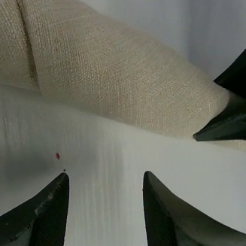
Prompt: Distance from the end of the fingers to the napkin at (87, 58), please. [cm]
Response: around 6.0 centimeters

